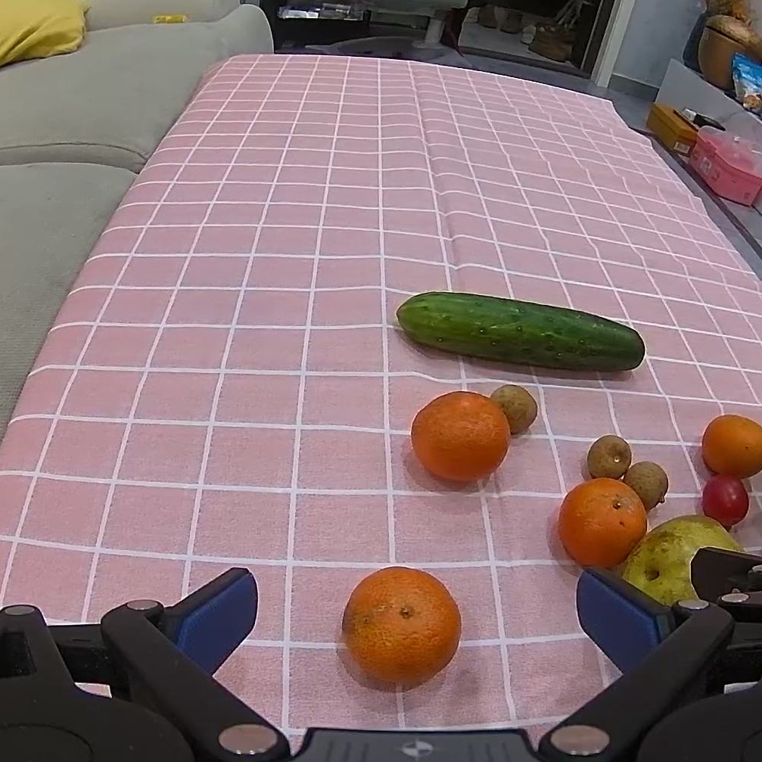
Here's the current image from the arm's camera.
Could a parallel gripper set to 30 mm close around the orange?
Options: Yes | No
No
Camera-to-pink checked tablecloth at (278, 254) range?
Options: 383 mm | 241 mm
383 mm
